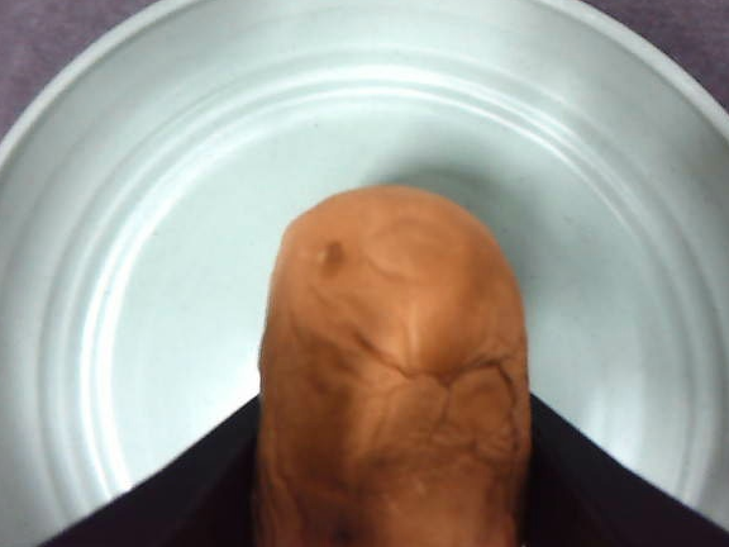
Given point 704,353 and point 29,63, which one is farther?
point 29,63

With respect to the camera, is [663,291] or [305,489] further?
[663,291]

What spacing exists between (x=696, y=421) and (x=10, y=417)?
16.4 cm

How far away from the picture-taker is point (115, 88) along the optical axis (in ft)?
0.432

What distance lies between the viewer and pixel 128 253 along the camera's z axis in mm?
145

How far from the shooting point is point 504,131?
0.129m

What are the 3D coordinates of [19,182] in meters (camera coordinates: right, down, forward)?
(-0.079, -0.021, 0.136)

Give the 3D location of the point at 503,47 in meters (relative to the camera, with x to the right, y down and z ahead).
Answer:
(0.029, -0.048, 0.120)

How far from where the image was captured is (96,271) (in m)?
0.146

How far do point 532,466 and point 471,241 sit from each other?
0.130ft

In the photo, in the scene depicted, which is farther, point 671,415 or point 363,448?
point 671,415

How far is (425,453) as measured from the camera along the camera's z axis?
85 mm

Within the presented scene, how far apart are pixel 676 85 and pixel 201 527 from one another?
112mm

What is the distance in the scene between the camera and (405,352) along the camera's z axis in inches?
3.41

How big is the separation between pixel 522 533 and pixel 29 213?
127 millimetres

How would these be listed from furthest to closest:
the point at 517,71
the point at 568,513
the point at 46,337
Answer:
the point at 46,337 > the point at 517,71 > the point at 568,513

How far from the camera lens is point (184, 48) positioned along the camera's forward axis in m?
0.129

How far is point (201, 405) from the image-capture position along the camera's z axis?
0.486 ft

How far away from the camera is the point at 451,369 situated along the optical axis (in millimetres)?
87

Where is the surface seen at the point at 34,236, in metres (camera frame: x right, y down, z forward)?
(-0.079, -0.009, 0.141)

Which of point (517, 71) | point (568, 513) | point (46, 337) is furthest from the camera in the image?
point (46, 337)

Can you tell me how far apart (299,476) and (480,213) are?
74 mm

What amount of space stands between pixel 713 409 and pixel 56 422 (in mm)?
158
